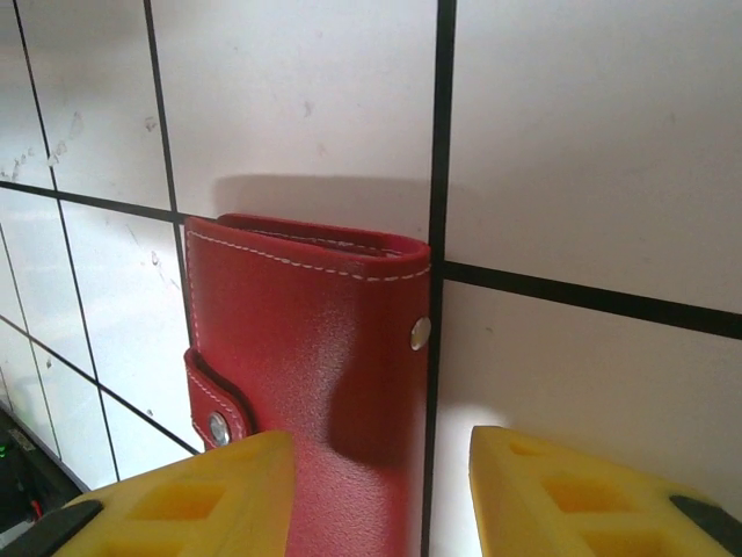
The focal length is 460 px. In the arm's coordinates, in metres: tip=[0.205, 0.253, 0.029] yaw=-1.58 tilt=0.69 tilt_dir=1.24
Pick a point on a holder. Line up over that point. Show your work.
Holder: at (313, 360)
Where the gripper would land: (381, 452)
Offset right in the image ≈ -0.014 m
Offset up in the image ≈ 0.017 m
Image right, in the arm's axes = (cos(yaw), sin(yaw)) = (cos(-1.58), sin(-1.58)) = (-0.009, -1.000)
Image up, in the arm's axes = (-sin(yaw), cos(yaw)) = (1.000, -0.009)
Move = offset right × image right + offset up × image up = -0.014 × (-0.009, -1.000) + 0.017 × (1.000, -0.009) = (0.017, 0.014) m
New position = tip + move = (0.205, 0.253) + (0.017, 0.014) = (0.222, 0.267) m
Length of the move = √(0.017² + 0.014²) = 0.022 m
Lined up to begin with (within 0.02 m)? 0.022 ≥ 0.02, so no
